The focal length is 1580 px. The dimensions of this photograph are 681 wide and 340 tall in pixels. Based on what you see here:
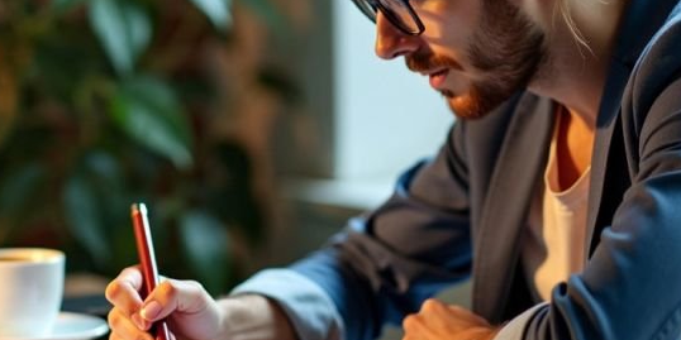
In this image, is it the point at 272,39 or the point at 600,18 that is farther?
the point at 272,39

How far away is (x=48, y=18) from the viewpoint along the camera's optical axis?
9.27 ft

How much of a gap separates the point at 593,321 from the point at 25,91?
2020 mm

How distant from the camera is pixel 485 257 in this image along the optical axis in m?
1.61

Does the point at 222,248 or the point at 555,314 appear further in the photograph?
the point at 222,248

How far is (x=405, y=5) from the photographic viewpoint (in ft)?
4.70

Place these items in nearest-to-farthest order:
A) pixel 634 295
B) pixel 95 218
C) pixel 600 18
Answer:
1. pixel 634 295
2. pixel 600 18
3. pixel 95 218

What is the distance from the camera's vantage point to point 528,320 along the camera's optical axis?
4.05 ft

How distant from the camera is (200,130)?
11.3ft

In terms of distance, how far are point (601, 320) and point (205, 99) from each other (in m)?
2.05

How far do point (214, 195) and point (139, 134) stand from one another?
0.27 meters

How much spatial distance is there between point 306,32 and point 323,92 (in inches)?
5.1

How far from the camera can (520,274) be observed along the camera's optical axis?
1.64 m

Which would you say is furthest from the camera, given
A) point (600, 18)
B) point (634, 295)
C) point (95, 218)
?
point (95, 218)

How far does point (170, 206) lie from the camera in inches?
115

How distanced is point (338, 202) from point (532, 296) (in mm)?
1129

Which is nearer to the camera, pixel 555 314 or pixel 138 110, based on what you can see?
pixel 555 314

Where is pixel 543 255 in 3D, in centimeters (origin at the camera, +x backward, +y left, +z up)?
(-162, -21, -9)

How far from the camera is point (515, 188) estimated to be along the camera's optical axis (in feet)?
5.25

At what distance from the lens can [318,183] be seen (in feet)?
9.65

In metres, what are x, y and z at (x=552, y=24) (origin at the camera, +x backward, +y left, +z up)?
(-1.48, -0.20, 0.14)

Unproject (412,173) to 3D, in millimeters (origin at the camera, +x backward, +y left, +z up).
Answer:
(-1771, -79, -4)

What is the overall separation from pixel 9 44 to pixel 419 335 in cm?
170
